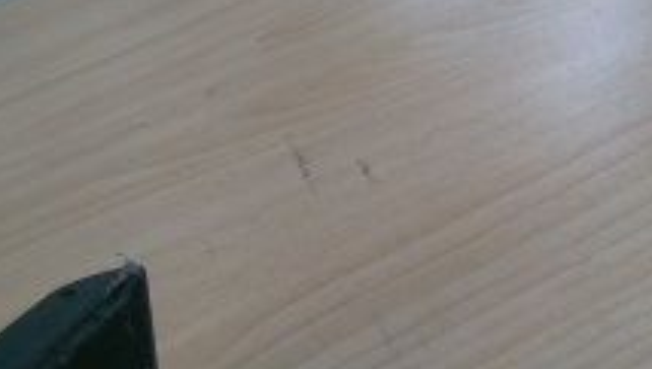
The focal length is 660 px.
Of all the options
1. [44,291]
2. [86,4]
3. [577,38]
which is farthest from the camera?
[86,4]

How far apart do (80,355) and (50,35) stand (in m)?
0.36

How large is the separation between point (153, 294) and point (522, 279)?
124 mm

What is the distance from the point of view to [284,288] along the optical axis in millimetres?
217

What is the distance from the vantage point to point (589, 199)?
20.7 centimetres

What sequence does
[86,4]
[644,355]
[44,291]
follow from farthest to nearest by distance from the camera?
1. [86,4]
2. [44,291]
3. [644,355]

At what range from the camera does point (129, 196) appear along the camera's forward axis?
0.27 m

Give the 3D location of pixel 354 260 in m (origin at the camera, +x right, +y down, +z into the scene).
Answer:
(0.010, 0.025, 0.217)

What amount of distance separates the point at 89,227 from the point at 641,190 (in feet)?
0.67

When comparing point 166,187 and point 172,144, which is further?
point 172,144

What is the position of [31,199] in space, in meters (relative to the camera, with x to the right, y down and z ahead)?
(-0.123, 0.007, 0.290)

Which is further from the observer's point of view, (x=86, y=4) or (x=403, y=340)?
(x=86, y=4)

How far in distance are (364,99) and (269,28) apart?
0.09 meters

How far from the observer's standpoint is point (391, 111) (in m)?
0.27

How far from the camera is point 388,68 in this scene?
288 mm

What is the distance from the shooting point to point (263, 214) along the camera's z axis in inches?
9.62

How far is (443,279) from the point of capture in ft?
0.66

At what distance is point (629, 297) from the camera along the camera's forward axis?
0.585 feet

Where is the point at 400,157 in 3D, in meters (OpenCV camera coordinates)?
(0.028, -0.010, 0.246)

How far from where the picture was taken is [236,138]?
0.28 meters

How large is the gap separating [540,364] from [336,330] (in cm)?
6.1

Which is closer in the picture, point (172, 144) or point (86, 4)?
point (172, 144)

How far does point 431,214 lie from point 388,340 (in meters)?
0.05
